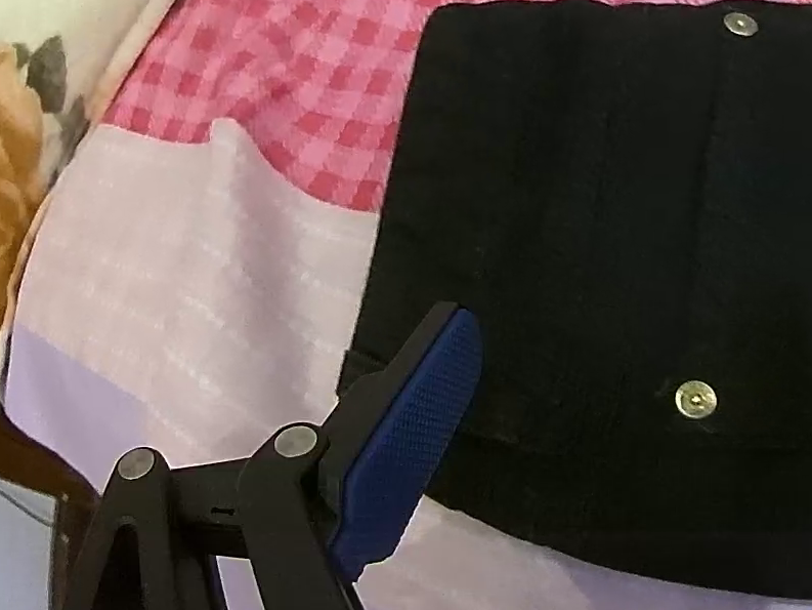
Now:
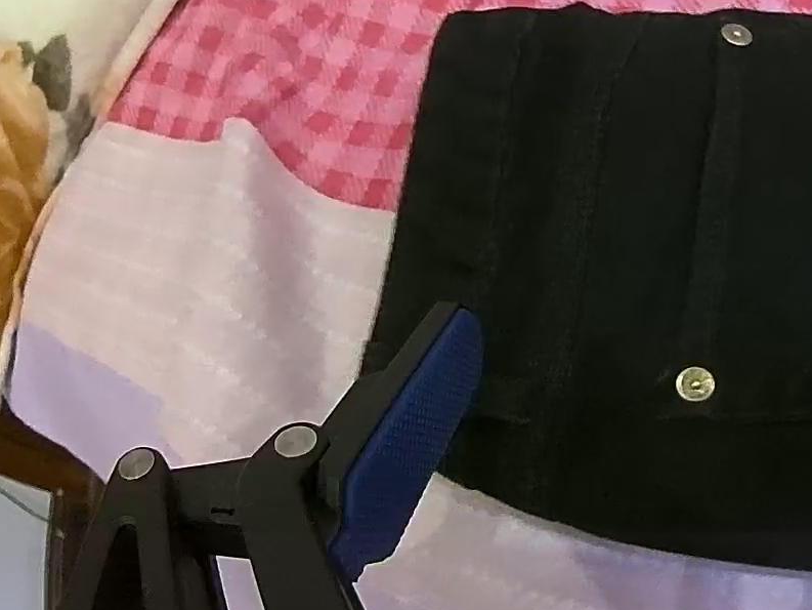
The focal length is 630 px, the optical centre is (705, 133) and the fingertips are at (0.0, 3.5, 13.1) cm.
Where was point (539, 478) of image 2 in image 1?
[536, 495]
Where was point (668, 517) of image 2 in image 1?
[668, 542]
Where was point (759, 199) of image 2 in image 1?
[766, 200]
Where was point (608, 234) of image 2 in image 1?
[605, 237]
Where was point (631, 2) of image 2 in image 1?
out of view
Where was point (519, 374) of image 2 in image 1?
[513, 386]
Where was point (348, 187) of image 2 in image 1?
[338, 189]
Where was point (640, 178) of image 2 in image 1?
[639, 178]
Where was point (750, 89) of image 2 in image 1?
[756, 83]
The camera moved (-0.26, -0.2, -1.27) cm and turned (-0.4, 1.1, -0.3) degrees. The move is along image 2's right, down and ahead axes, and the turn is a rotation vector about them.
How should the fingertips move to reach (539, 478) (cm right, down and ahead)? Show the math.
In image 1: (536, 495)
Lens distortion: too large to triangulate
Depth by eye: about 14.8 cm
Right of the camera: about -4.5 cm
Down from the camera: about 9.3 cm
From the fingertips = (right, down, depth) - fingertips = (-4.5, 9.3, 14.8) - (0.0, 3.5, 13.1) = (-4.5, 5.8, 1.7) cm
If I closed now, would that point be between the fingertips? no
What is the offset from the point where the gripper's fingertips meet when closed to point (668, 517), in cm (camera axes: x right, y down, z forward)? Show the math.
In image 1: (668, 542)
Lens distortion: too large to triangulate
Depth by eye: about 14.6 cm
Right of the camera: about -1.0 cm
Down from the camera: about 10.3 cm
From the fingertips = (right, down, depth) - fingertips = (-1.0, 10.3, 14.6) - (0.0, 3.5, 13.1) = (-1.0, 6.8, 1.5) cm
If I closed now, would that point be between the fingertips? no
